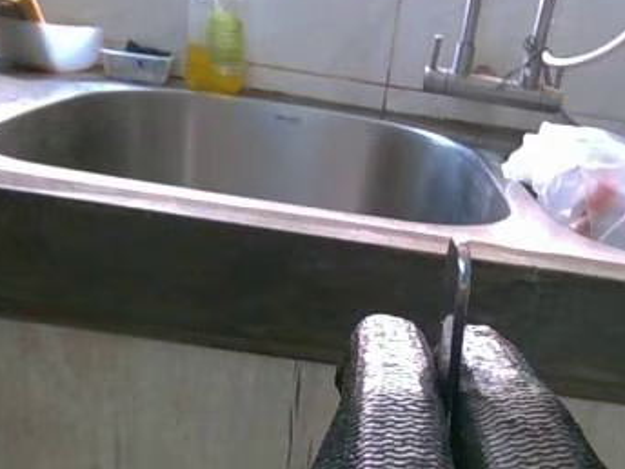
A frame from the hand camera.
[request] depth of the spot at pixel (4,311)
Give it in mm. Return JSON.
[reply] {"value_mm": 479}
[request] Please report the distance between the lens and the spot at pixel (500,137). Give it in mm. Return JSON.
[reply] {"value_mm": 898}
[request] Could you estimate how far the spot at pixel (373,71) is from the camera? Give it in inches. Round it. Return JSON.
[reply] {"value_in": 38}
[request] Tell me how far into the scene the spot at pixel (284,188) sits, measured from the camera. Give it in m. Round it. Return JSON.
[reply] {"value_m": 0.94}
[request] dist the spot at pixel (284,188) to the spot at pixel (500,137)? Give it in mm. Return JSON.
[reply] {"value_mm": 275}
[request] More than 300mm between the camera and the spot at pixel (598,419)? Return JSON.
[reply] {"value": true}
